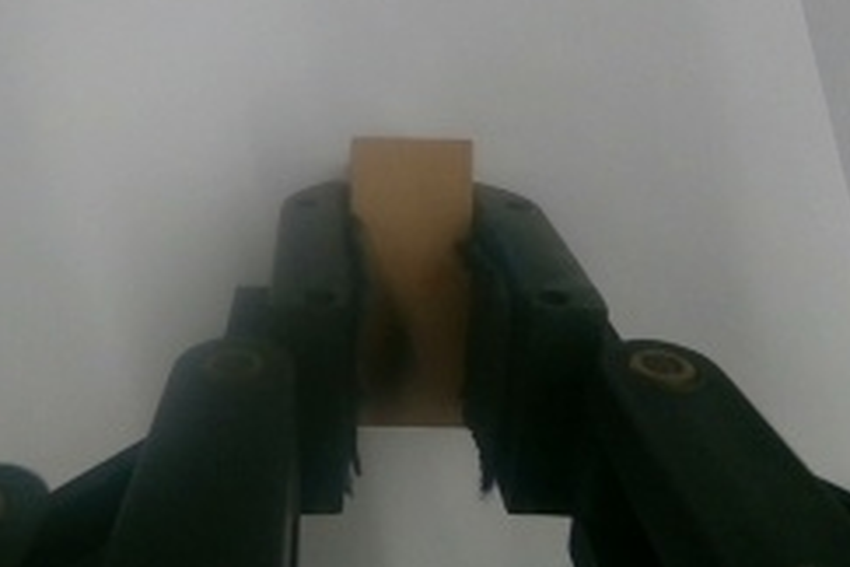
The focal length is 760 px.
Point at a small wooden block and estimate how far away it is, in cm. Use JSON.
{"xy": [411, 173], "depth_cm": 9.0}
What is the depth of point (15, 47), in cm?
11.2
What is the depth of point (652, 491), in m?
0.060
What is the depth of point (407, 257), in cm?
9.1
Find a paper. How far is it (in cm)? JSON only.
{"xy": [103, 103], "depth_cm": 11.3}
